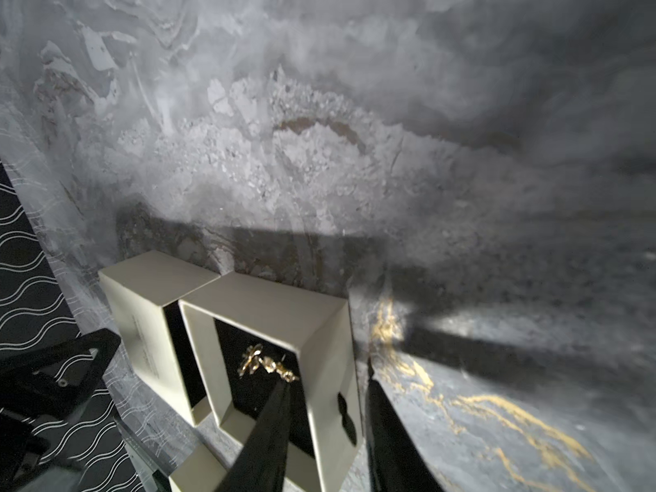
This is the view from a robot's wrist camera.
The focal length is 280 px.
farthest of the spot at (348, 83) and the spot at (486, 36):
the spot at (348, 83)
estimated depth of the spot at (427, 355):
10.0 cm
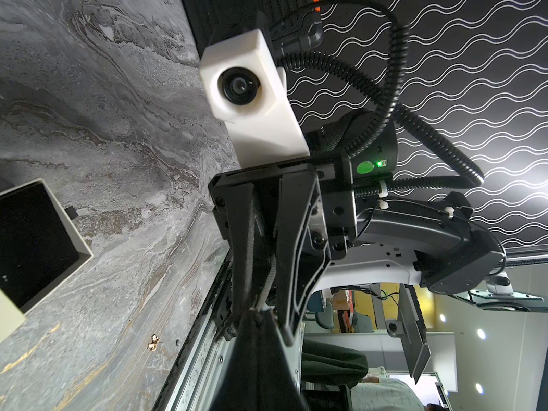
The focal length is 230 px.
farthest of the spot at (249, 306) and the spot at (499, 25):
the spot at (499, 25)
estimated depth of the spot at (229, 339):
43.5 cm
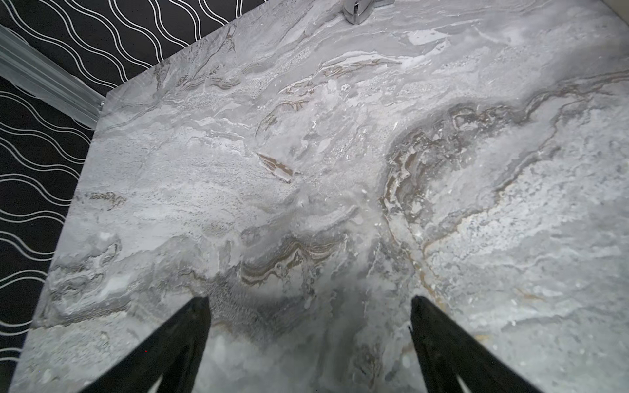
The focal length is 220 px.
farthest of the spot at (520, 39) and the spot at (184, 367):
the spot at (520, 39)
estimated depth of the spot at (261, 84):
26.7 cm
